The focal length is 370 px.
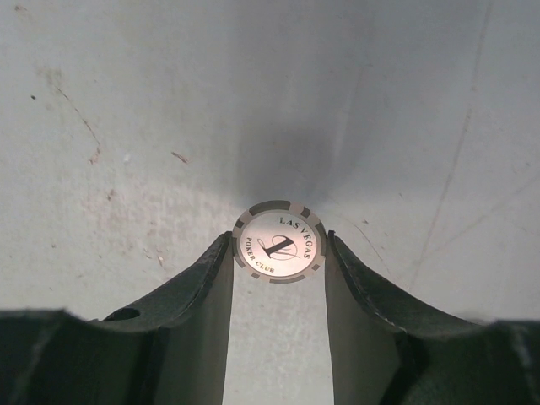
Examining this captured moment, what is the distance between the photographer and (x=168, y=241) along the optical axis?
0.176 meters

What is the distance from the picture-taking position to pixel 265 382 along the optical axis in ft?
0.727

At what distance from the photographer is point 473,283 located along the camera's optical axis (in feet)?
0.614

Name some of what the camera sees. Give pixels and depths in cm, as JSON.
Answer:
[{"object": "poker chip", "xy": [278, 240], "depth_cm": 14.7}]

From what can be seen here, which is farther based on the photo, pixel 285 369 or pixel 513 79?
pixel 285 369

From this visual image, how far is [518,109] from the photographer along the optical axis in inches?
5.77

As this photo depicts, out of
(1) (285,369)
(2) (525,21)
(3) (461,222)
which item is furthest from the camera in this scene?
(1) (285,369)

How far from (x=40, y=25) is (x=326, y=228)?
14.0 cm

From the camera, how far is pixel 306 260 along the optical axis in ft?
0.492

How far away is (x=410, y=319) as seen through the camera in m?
0.069

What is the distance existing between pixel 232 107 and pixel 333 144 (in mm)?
45

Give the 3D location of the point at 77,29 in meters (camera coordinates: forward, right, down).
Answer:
(0.135, -0.071, -0.064)

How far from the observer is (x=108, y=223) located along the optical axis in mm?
171

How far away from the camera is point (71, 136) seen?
0.153 m

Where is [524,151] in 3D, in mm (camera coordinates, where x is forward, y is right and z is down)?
(155, 112, -23)

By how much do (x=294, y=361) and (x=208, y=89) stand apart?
0.159 metres

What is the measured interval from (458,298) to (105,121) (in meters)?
0.193

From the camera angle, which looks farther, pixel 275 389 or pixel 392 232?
pixel 275 389
